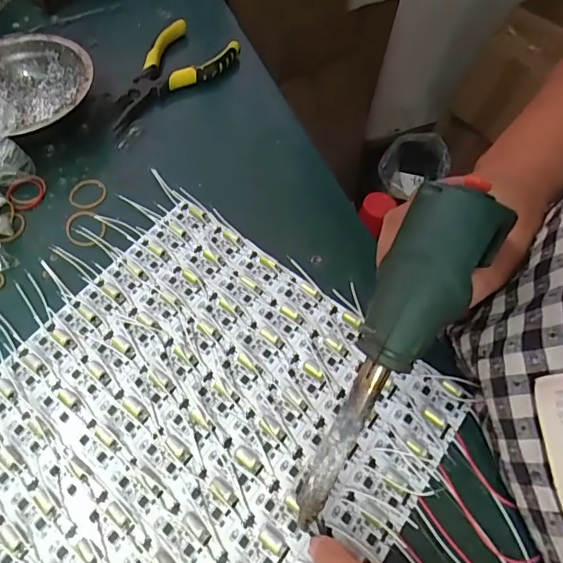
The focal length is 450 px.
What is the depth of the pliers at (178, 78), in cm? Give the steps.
Edges: (113, 123), (241, 50)
Actual span across the view ~ 13.7 cm
Span in pixels = sqrt((241 - 113)**2 + (123 - 50)**2) = 147 px
Depth = focal length * actual span / span in pixels = 450 * 13.7 / 147 = 41.9 cm
